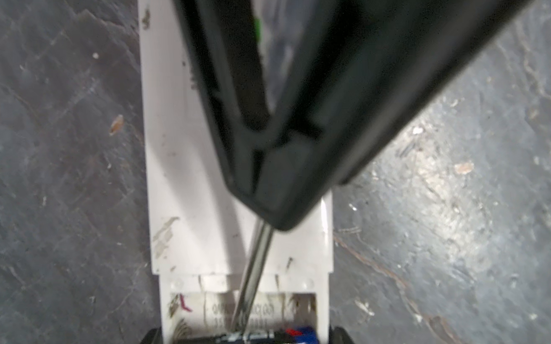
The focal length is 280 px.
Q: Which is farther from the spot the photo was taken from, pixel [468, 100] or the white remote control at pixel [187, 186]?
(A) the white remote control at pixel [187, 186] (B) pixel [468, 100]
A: B
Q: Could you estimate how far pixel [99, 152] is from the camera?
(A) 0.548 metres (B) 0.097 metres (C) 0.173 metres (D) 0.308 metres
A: B
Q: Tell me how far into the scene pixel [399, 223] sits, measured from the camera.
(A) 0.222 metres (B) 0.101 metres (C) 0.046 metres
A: B
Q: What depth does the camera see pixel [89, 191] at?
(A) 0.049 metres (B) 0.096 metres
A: B
